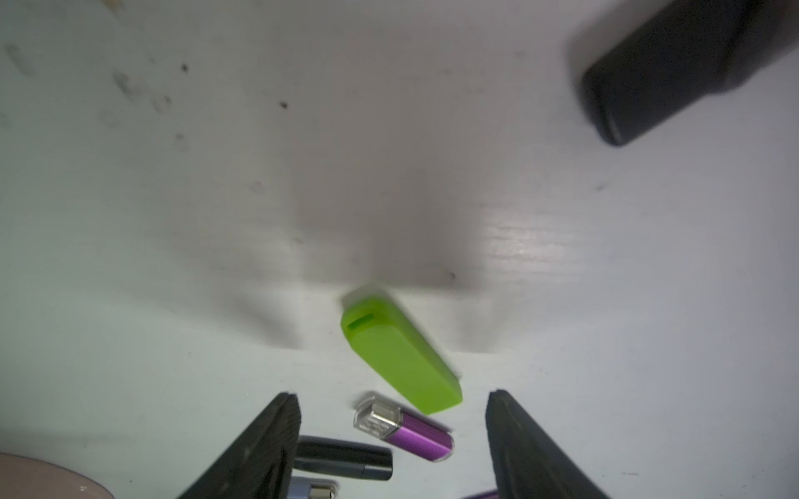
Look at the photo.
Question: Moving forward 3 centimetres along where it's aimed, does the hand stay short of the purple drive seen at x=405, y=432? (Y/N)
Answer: N

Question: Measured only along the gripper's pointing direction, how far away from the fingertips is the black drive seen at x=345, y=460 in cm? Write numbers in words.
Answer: two centimetres

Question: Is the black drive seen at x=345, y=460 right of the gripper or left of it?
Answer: left

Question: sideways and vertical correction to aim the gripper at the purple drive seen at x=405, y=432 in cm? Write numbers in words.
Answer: right: zero centimetres; down: four centimetres

